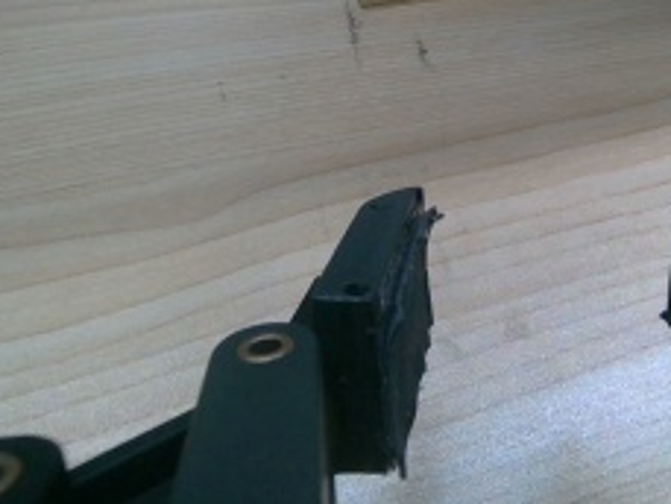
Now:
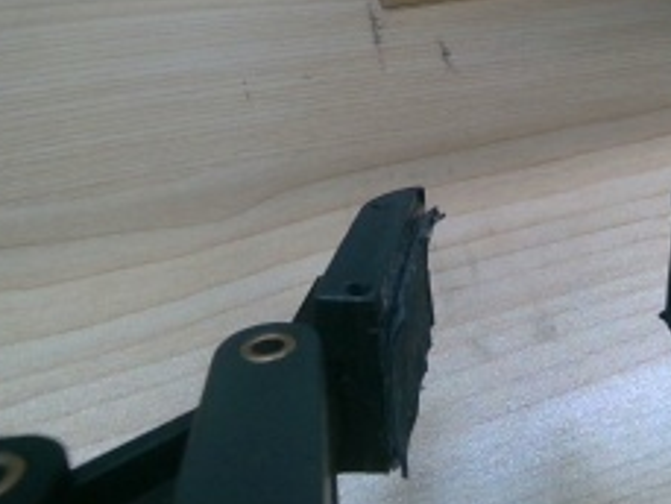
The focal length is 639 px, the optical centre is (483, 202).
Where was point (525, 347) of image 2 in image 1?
[497, 345]
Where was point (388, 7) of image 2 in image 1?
[365, 6]
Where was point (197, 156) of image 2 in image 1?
[172, 158]
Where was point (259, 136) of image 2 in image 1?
[234, 136]
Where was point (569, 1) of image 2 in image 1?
out of view
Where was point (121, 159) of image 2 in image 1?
[95, 161]
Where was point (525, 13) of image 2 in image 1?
[504, 10]
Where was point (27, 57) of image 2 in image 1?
[3, 60]
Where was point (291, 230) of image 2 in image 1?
[264, 230]
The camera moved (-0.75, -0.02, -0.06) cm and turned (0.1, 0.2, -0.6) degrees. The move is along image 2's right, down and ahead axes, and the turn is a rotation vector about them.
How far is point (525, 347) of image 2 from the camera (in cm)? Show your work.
Match in image 1: (497, 345)
Lens distortion: small
Corrected for the turn = (497, 345) rotated by (-0.1, -0.2, 0.6) degrees = (493, 346)
Disparity in x = 493 - 525 = -32 px
Pixels from centre = 493 - 483 = 10 px
Depth = (focal length * move right - pixels from centre * move ahead) / disparity = (639 * (-0.75) - 10 * (-0.06)) / (-32) = (-479.25 - (-0.6)) / (-32) = -478.65 / (-32) = 15.0 cm
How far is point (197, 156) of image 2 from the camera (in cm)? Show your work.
Match in image 1: (172, 158)
Lens distortion: small
Corrected for the turn = (172, 158) rotated by (-0.1, -0.2, 0.6) degrees = (170, 156)
Disparity in x = 170 - 197 = -27 px
Pixels from centre = 170 - 483 = -313 px
Depth = (focal length * move right - pixels from centre * move ahead) / disparity = (639 * (-0.75) - (-313) * (-0.06)) / (-27) = (-479.25 - 18.78) / (-27) = -498.03 / (-27) = 18.4 cm
